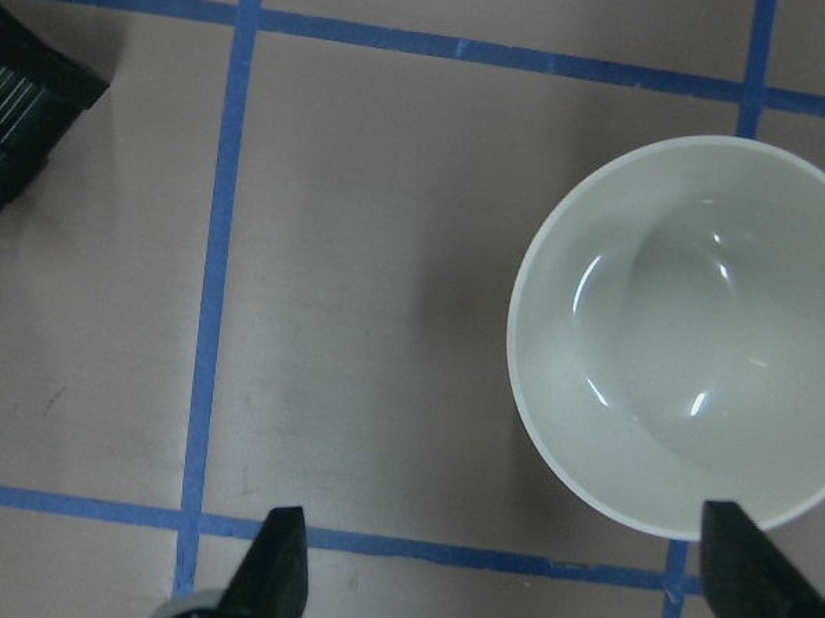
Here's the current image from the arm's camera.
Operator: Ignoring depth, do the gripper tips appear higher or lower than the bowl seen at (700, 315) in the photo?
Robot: Lower.
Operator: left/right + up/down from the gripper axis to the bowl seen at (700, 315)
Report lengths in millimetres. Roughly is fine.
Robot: 107 millimeters right, 27 millimeters up.
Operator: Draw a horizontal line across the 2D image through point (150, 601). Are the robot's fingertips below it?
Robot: No.
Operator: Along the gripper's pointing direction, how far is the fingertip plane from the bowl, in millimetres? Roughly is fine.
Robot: 153 millimeters.
